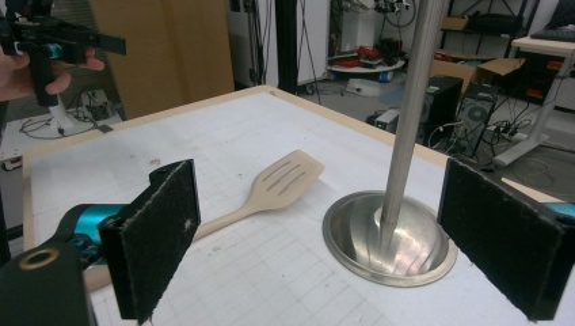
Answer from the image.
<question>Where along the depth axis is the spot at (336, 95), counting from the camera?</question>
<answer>2.59 m</answer>
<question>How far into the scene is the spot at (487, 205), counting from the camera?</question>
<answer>0.07 m</answer>
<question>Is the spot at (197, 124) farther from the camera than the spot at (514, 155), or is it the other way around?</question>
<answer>the spot at (514, 155)</answer>
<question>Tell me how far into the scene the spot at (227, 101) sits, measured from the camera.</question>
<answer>0.73 m</answer>
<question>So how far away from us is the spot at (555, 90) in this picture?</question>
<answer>1.47 m</answer>
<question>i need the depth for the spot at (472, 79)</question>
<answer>2.15 m</answer>
